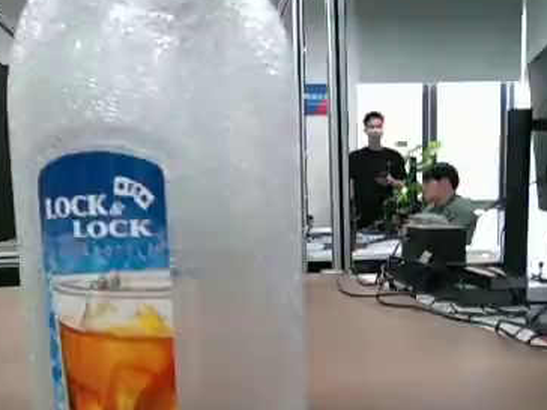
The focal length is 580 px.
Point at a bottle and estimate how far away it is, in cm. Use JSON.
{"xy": [152, 98], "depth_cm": 14.6}
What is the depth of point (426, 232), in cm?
109.9
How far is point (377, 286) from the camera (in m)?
1.185
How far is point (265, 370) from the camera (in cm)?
16.6
